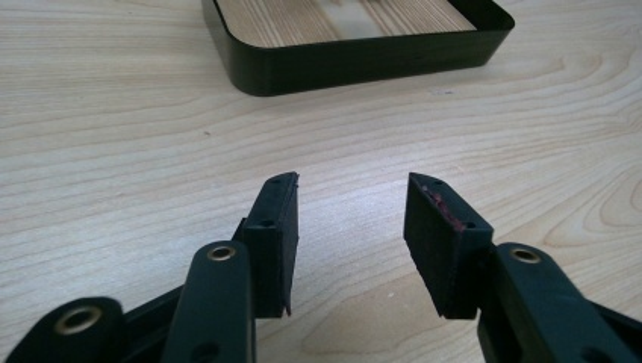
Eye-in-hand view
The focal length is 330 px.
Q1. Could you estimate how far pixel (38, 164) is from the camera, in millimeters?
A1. 134 millimeters

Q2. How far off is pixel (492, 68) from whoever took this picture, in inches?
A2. 9.6 inches

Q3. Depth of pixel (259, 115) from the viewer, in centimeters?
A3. 17.2 centimeters

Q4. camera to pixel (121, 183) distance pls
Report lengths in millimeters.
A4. 136 millimeters

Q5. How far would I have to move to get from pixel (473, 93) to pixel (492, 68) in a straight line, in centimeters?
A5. 4.2 centimeters

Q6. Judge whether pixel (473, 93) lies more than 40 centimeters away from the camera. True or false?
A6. false

